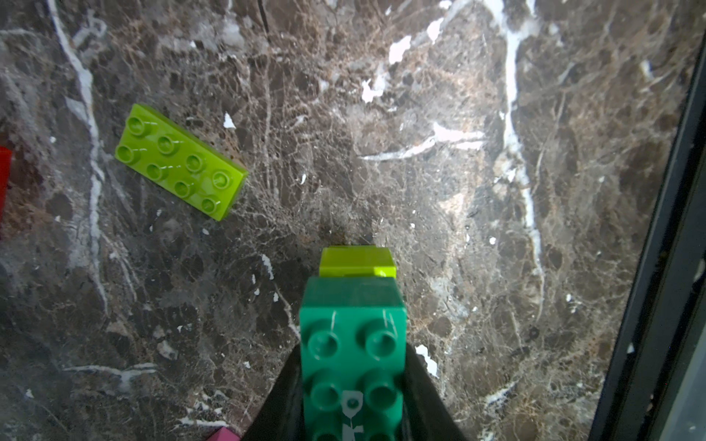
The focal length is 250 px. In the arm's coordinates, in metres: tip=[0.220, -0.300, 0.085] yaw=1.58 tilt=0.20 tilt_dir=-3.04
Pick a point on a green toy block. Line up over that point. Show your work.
Green toy block: pixel (158, 149)
Going straight down, the gripper lands at: (347, 354)
Offset right in the picture ≈ -0.100 m
Offset up in the picture ≈ 0.070 m
Picture right, in the arm's axes = (cos(yaw), sin(yaw)) = (cos(1.58), sin(1.58)) = (-0.009, 1.000)
Picture up, in the arm's axes = (-sin(yaw), cos(yaw)) = (-1.000, -0.009)
Move = offset right × picture right + offset up × picture up = -0.100 × (-0.009, 1.000) + 0.070 × (-1.000, -0.009) = (-0.069, -0.101) m
New position = tip + move = (0.220, -0.300) + (-0.069, -0.101) = (0.151, -0.401) m
Distance to move = √((-0.069)² + (-0.101)²) = 0.122 m
Lined up before the move (within 0.02 m)? 0.122 ≥ 0.02, so no
